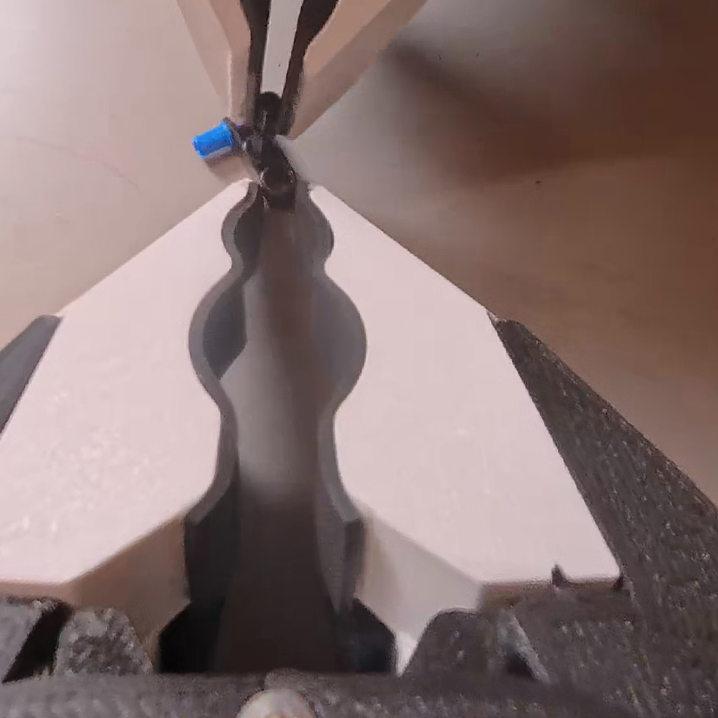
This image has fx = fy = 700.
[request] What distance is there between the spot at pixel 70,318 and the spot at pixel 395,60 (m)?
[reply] Approximately 0.106 metres.
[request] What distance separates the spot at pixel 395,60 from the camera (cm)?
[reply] 15.9 centimetres or so.
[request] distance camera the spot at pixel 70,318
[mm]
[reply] That's 92 millimetres.
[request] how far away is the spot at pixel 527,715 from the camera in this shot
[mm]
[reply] Looks like 58 millimetres.
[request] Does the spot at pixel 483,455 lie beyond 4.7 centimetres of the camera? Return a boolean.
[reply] True
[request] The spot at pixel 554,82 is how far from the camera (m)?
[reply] It's 0.164 metres away.
